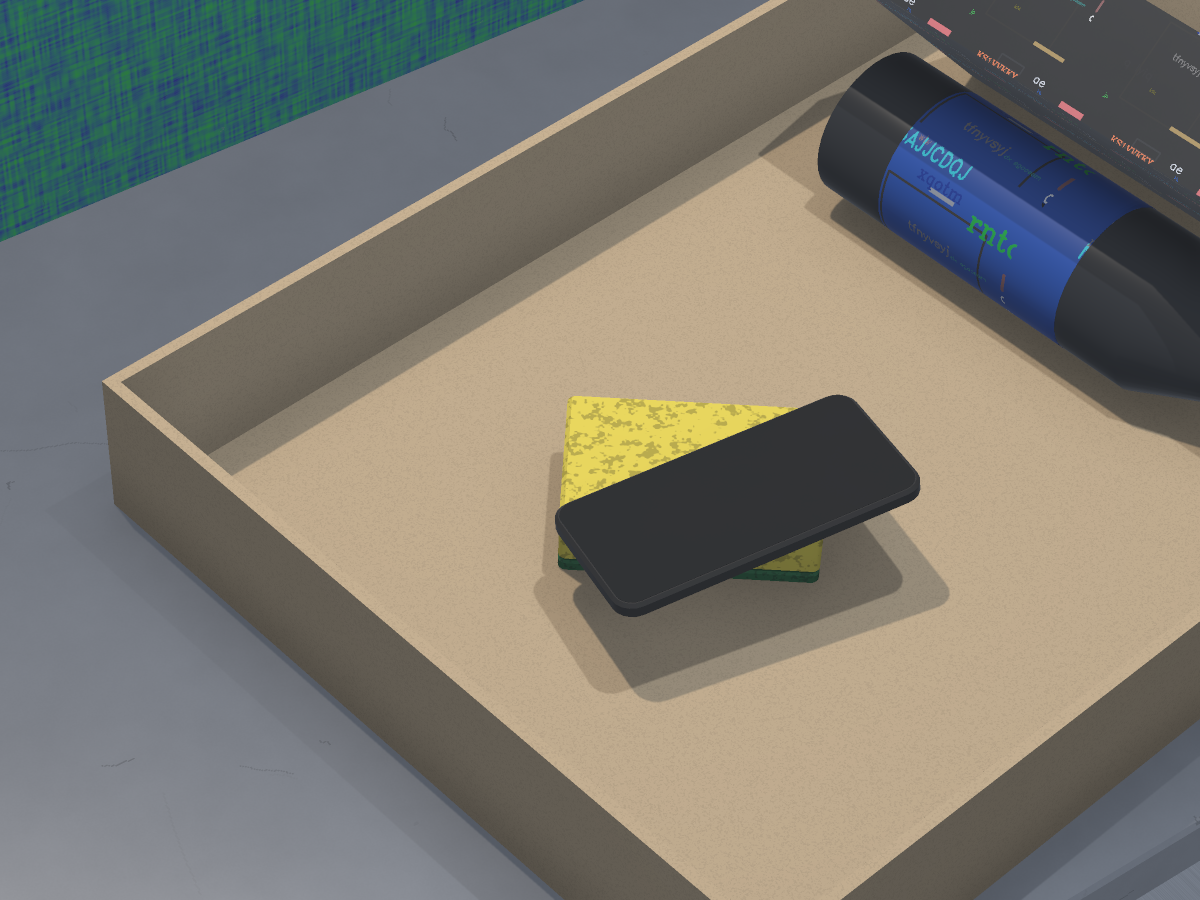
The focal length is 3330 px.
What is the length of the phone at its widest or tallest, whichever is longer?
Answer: The span of the phone along its longest direction is 0.15 metres.
